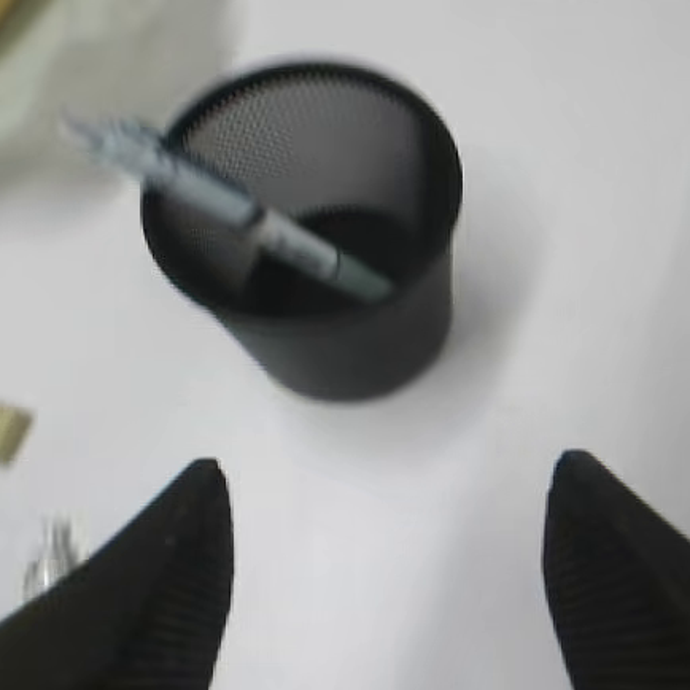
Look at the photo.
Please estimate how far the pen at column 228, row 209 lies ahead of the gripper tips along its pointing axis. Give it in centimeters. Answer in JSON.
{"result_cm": 12.0}

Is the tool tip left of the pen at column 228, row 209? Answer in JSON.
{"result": false}

